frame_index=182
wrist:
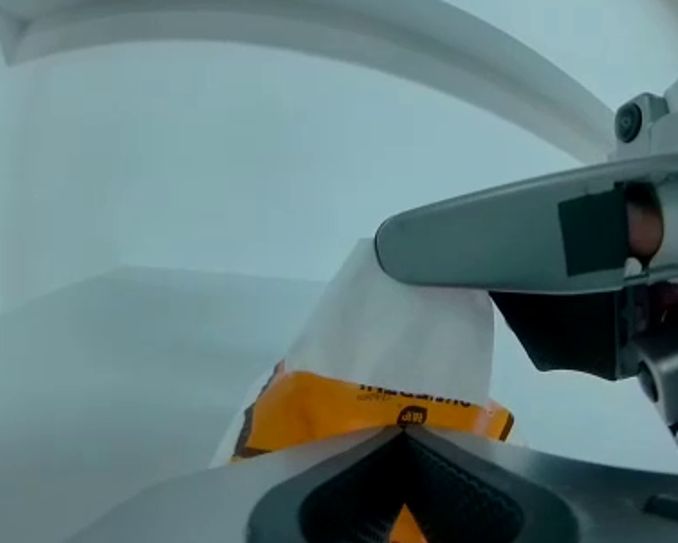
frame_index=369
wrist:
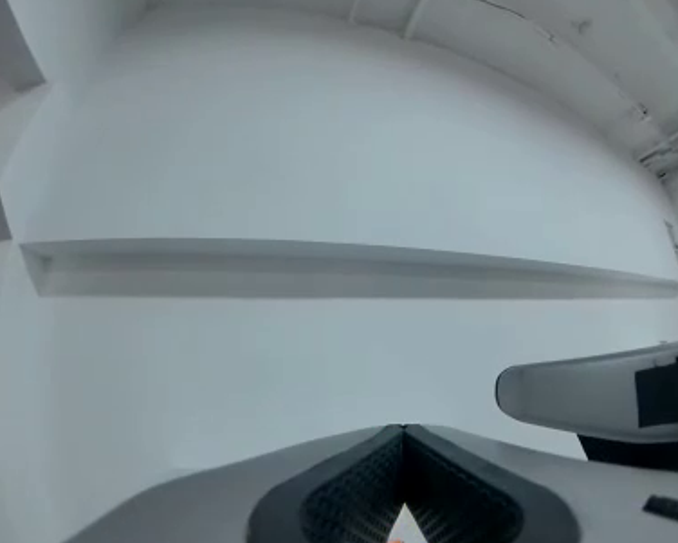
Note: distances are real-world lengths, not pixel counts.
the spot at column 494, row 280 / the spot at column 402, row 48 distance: 149.5 cm
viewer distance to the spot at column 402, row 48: 139.8 cm
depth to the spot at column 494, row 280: 117.3 cm
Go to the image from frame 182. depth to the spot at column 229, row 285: 59.3 cm
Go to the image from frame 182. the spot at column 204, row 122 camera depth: 61.7 cm
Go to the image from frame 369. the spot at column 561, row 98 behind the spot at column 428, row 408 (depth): 65.4 cm
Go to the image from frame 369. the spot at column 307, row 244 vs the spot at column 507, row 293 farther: the spot at column 507, row 293
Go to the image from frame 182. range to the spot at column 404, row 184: 71.0 cm
